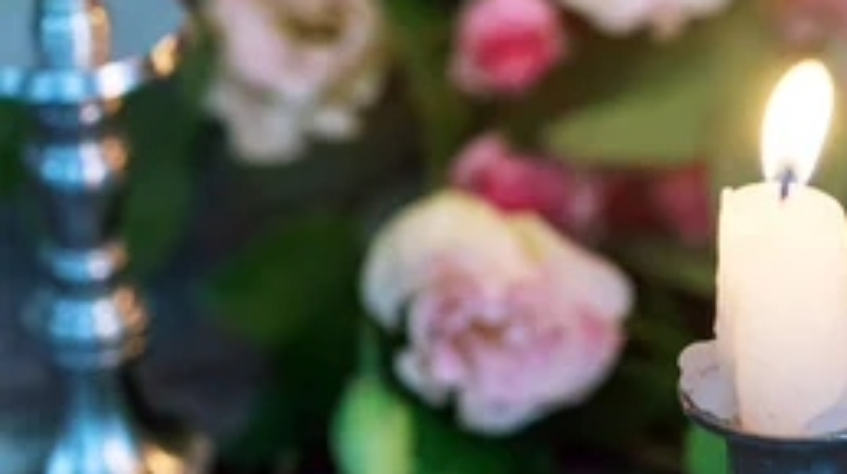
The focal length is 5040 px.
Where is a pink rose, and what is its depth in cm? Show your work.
Location: (495, 312)
Endpoints: (371, 250), (609, 371)
Apparent size = √((609 − 371)² + (371 − 250)²) = 267 px
True size ≈ 5.9 cm
Depth = focal length × true size / apparent size = 5040 × 5.9 / 267 = 111.4 cm
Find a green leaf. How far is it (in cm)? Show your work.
Location: (672, 99)
Endpoints: (564, 158), (773, 40)
Apparent size = √((773 − 564)² + (158 − 40)²) = 240 px
True size ≈ 5.7 cm
Depth = focal length × true size / apparent size = 5040 × 5.7 / 240 = 119.7 cm
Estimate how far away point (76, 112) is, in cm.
106.7
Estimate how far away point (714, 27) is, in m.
1.208
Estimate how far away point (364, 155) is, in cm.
124.5
